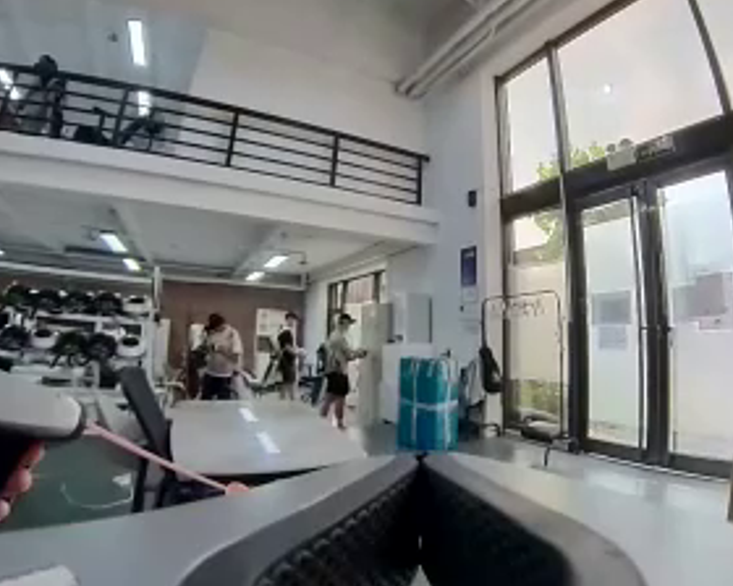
[INFO] camera depth of the surface at x=621, y=32 (metres): 2.87
[INFO] depth of the surface at x=650, y=435 (metres): 2.63
[INFO] camera range to the surface at x=676, y=461 (metres): 2.40
[INFO] the surface at x=626, y=459 vs the surface at x=147, y=493 closest: surface at x=147, y=493
[INFO] the surface at x=428, y=153 camera range (metres): 5.34
[INFO] sensor-to-surface at x=530, y=142 distance (metres): 4.08
